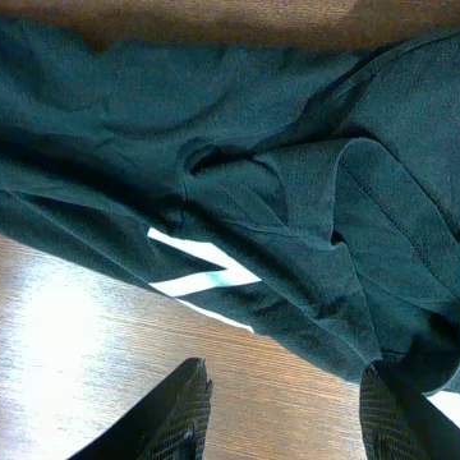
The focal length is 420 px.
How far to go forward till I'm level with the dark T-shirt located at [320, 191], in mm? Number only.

119

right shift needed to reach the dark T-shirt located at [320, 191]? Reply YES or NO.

YES

